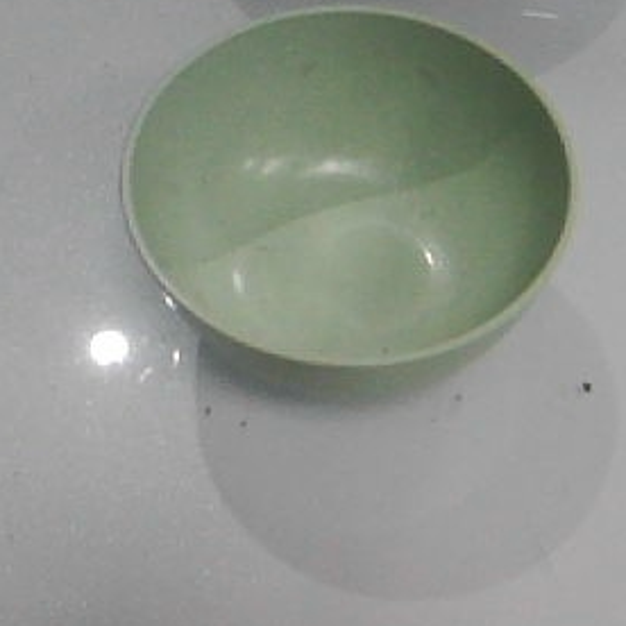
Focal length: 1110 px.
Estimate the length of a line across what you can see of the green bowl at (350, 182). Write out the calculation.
True span: about 13.4 cm
Opposite edges: (125, 188), (570, 188)
Apparent span = 570 - 125 = 445 px
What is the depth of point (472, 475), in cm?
35.6
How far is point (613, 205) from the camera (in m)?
0.411
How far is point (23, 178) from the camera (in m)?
0.400
